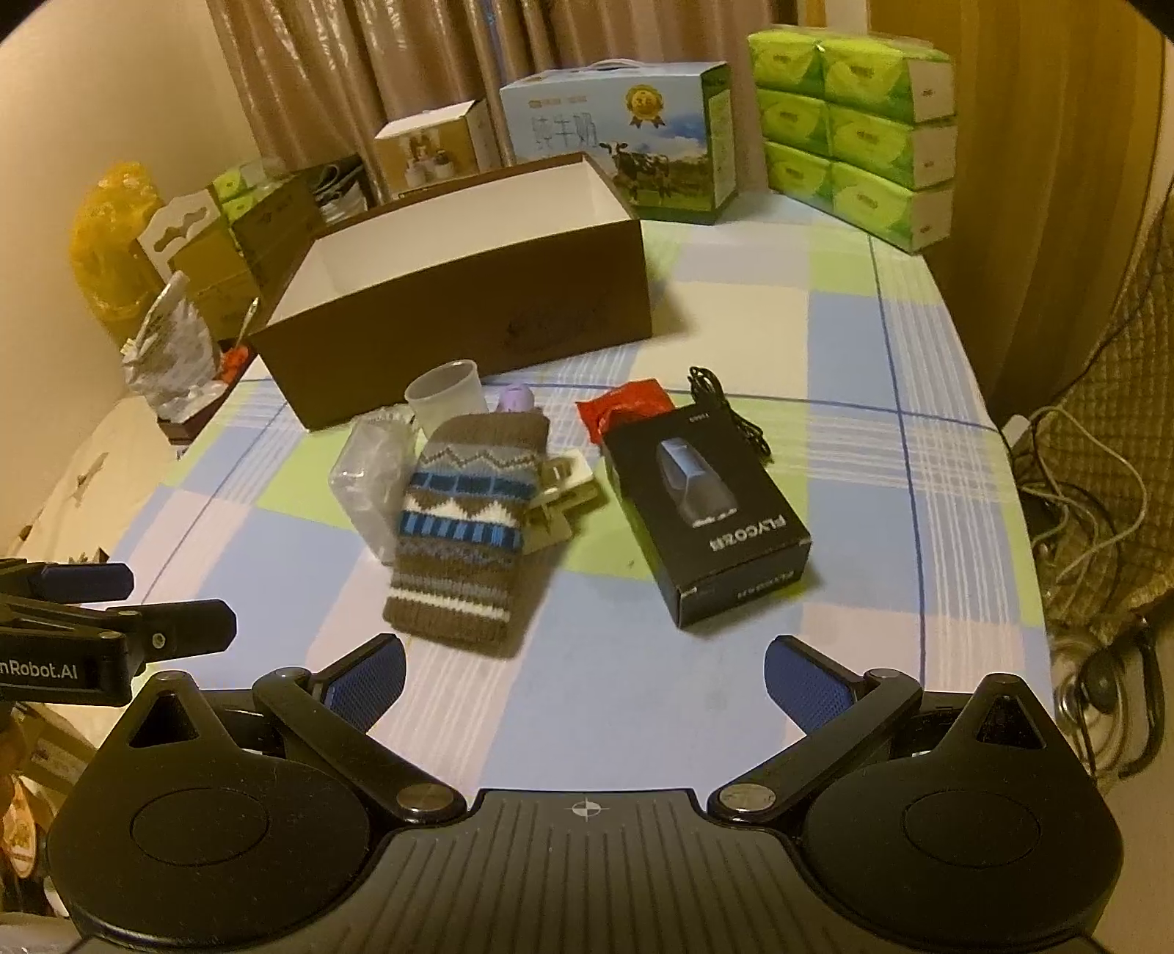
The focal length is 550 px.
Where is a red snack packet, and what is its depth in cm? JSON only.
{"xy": [637, 398], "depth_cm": 38.7}
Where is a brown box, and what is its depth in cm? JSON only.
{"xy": [519, 266], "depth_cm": 39.5}
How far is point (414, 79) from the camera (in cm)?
121.9
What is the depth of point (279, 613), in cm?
34.2
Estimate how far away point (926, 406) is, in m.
0.368
